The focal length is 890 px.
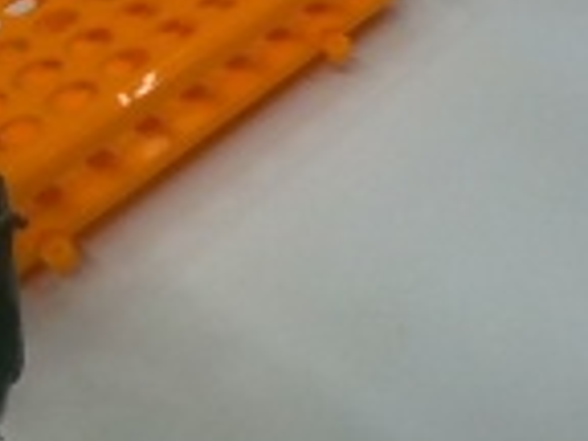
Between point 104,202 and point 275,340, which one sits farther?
point 104,202

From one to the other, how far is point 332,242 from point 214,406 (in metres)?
0.069

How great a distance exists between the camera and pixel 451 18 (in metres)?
0.374

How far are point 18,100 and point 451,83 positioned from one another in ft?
0.528

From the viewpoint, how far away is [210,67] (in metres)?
0.315

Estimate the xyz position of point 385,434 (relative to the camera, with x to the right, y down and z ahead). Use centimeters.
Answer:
(2.6, 6.0, 25.2)

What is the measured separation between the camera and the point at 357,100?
35.0 cm

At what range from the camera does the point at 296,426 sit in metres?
0.259

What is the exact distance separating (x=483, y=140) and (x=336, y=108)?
6.1cm

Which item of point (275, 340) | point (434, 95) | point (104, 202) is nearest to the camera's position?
point (275, 340)

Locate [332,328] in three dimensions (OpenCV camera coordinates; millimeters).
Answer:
(13, 33, 280)

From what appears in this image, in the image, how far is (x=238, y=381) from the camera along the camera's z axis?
273mm

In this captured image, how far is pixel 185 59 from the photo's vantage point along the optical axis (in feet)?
1.011

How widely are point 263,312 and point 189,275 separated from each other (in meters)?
0.032

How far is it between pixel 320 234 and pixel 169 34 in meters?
0.093

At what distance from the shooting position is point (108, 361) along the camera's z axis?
11.30 inches

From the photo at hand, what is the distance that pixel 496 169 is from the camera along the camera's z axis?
0.312m

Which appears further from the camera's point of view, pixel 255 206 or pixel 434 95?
pixel 434 95

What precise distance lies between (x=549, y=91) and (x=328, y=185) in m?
0.094

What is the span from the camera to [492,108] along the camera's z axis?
0.332 meters

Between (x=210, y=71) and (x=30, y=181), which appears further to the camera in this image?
(x=210, y=71)

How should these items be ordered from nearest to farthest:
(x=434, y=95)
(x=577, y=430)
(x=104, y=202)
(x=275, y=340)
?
(x=577, y=430) < (x=275, y=340) < (x=104, y=202) < (x=434, y=95)

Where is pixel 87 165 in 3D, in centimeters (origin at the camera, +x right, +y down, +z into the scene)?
(-7.1, -2.0, 31.5)
